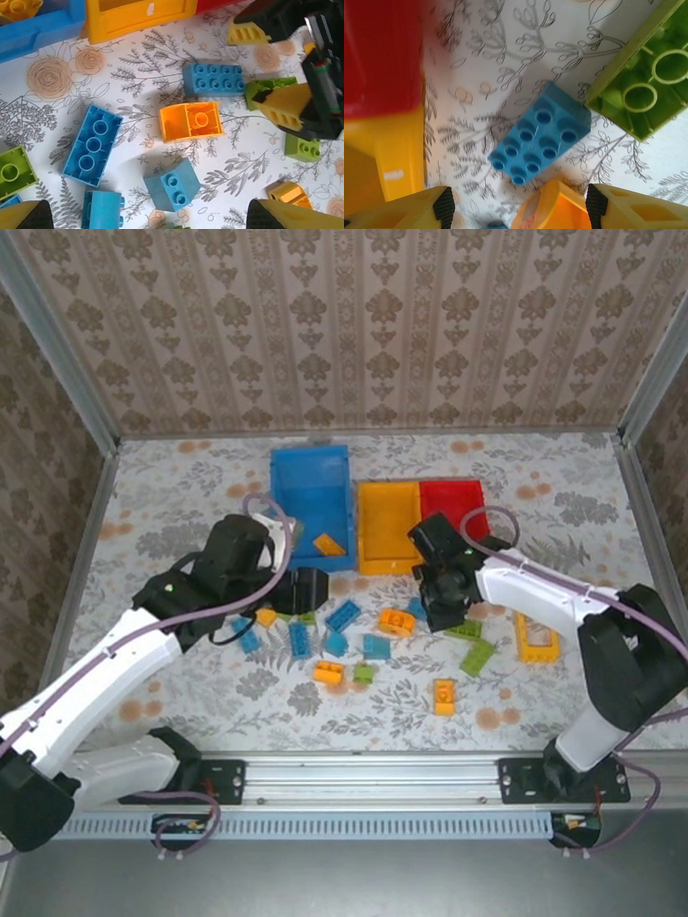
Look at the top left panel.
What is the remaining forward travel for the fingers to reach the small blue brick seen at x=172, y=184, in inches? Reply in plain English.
The axial distance from the jaws to the small blue brick seen at x=172, y=184 is 5.7in.
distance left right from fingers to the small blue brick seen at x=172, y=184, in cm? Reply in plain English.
The TCP must translate sideways to align with the small blue brick seen at x=172, y=184, by 2.2cm to the right.
